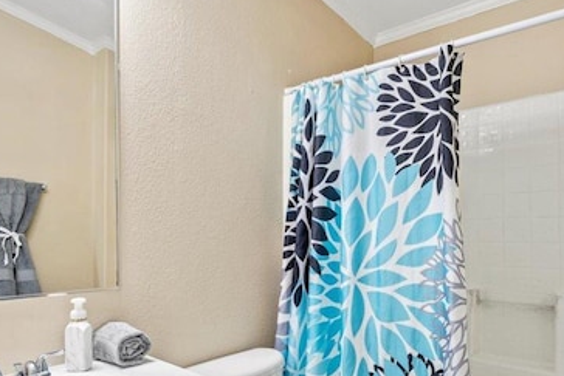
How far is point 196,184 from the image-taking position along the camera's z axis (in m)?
1.74

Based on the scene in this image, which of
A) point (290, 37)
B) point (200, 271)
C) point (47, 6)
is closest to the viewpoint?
point (47, 6)

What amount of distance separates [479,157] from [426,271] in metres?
1.02

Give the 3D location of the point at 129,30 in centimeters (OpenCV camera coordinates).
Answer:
(-50, -51, 160)

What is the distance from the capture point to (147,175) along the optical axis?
1.59 meters

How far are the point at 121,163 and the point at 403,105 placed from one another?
3.20 feet

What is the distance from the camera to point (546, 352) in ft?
6.76

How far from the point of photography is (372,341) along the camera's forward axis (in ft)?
5.46

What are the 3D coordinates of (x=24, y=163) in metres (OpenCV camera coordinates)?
(-0.73, -0.07, 1.33)

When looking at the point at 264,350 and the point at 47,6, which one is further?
the point at 264,350

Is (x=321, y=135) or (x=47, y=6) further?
(x=321, y=135)

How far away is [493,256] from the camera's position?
2.26m

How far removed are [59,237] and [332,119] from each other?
108 cm

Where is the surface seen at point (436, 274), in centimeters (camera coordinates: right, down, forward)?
(51, 29, 154)

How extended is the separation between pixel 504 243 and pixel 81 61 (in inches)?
76.3

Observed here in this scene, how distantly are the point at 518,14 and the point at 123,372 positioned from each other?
2.27m

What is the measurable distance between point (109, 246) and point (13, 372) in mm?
439

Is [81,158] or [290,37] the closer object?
[81,158]

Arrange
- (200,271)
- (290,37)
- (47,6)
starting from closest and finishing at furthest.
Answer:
(47,6) → (200,271) → (290,37)

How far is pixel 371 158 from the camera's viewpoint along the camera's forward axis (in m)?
1.76

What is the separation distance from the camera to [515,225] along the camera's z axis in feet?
7.26

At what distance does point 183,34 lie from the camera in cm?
177

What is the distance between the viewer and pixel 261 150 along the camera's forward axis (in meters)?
2.01
